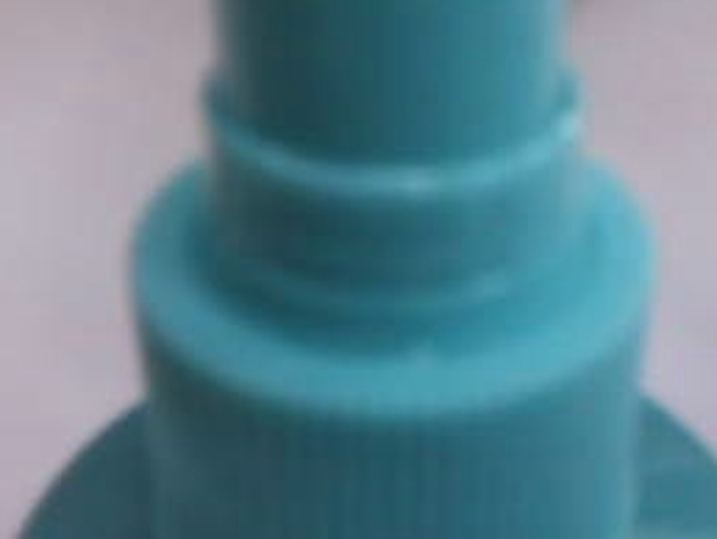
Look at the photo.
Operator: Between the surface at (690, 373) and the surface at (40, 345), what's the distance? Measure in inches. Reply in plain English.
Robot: Close to 5 inches.
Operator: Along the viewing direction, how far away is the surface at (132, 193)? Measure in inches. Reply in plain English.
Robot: Approximately 11 inches.
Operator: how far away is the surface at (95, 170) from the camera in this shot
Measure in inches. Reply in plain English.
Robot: Maybe 11 inches.
